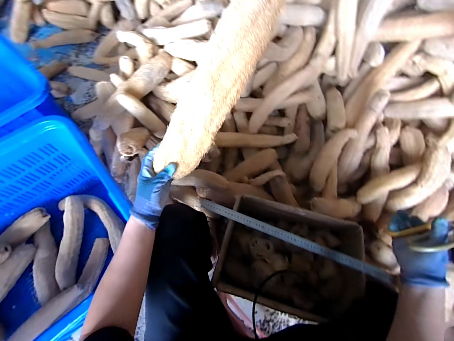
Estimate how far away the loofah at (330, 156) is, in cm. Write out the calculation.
Edge pixels: (351, 128), (312, 189)
Physical span ≈ 29.3 cm
Span in the image = √((351 - 312)² + (189 - 128)²) = 72 px
Focal length ≈ 200 px
Depth = focal length × physical span / span in the image = 200 × 29.3 / 72 = 81.4 cm
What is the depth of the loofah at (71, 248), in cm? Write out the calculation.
Edge pixels: (72, 195), (66, 288)
Physical span ≈ 36.9 cm
Span in the image = √((72 - 66)² + (288 - 195)²) = 93 px
Depth = focal length × physical span / span in the image = 200 × 36.9 / 93 = 79.4 cm
